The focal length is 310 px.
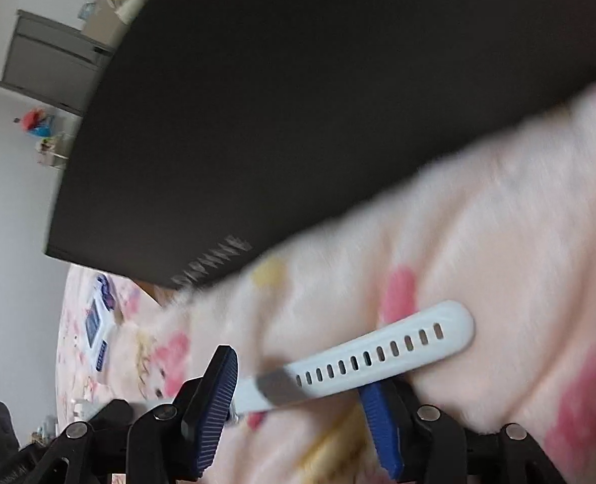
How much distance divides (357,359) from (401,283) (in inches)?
1.08

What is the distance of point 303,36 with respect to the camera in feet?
0.218

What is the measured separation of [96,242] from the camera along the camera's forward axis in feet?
0.455

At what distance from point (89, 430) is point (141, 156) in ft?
0.291

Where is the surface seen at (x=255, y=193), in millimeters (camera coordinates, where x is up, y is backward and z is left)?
(19, -122, 17)

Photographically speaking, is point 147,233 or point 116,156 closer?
point 116,156

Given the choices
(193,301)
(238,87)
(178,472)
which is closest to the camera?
(178,472)

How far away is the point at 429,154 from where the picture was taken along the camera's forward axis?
104 mm

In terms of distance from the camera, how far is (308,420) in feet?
0.321

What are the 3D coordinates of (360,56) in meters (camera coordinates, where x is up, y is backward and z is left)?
(0.051, -0.072, -0.017)

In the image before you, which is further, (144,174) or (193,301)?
(193,301)

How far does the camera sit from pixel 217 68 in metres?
0.073

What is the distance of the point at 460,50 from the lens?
0.067m

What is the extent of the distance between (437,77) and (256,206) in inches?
3.41

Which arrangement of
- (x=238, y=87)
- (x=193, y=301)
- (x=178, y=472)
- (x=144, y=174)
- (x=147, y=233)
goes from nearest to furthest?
(x=178, y=472) < (x=238, y=87) < (x=144, y=174) < (x=147, y=233) < (x=193, y=301)

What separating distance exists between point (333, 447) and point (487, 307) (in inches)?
2.57

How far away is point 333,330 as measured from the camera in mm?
107

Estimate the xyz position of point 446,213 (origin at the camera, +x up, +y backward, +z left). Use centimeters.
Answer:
(1.0, -9.1, -4.7)

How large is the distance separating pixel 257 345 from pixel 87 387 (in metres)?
0.396

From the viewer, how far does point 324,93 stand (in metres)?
0.083

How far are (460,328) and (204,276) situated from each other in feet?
0.499

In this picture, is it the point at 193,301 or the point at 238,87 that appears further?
the point at 193,301

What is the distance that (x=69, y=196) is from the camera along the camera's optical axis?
0.348ft
